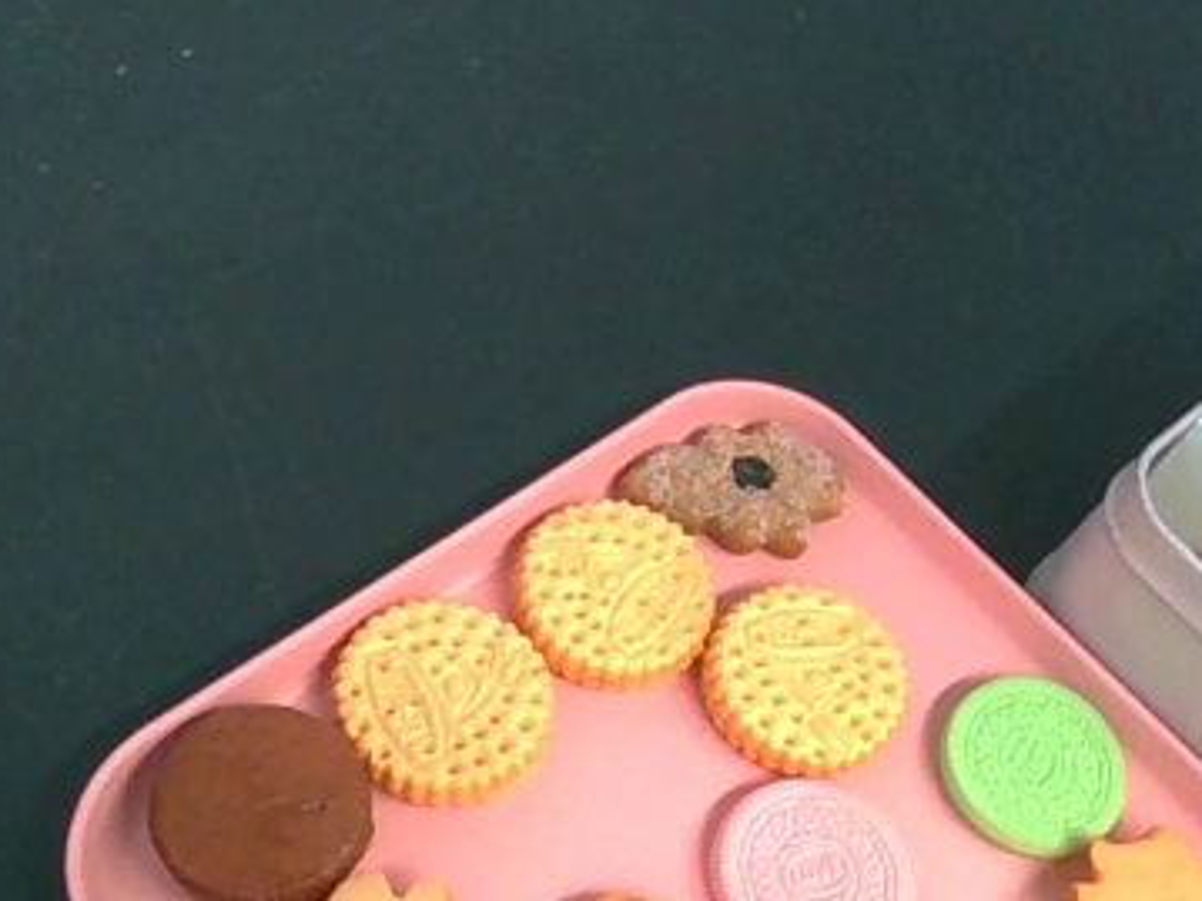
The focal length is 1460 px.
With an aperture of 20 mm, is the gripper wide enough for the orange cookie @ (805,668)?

no

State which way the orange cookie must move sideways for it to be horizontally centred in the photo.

left

